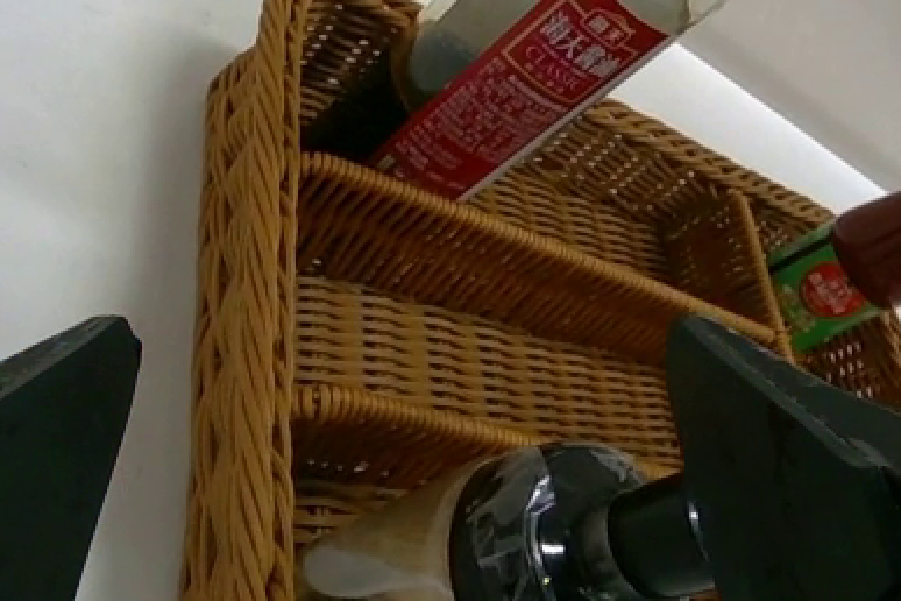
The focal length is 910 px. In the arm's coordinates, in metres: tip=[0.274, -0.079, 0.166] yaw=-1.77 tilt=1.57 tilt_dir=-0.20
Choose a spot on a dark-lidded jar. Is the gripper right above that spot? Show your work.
Dark-lidded jar: pixel (490, 595)
Spot straight below the gripper: (70, 591)
Error right in the picture: about 0.059 m
Error up in the picture: about -0.018 m
Picture right, in the arm's axes = (cos(yaw), sin(yaw)) = (cos(-1.77), sin(-1.77)) = (-0.198, -0.980)
Picture up, in the arm's axes = (-sin(yaw), cos(yaw)) = (0.980, -0.198)
Move = error right * picture right + error up * picture up = 0.059 * (-0.198, -0.980) + (-0.018) * (0.980, -0.198) = (-0.029, -0.054) m
Target = tip + move = (0.274, -0.079) + (-0.029, -0.054) = (0.245, -0.133) m
Length of the move = sqrt((-0.029)^2 + (-0.054)^2) = 0.061 m
Lined up (within 0.02 m)? 0.061 >= 0.02, so no
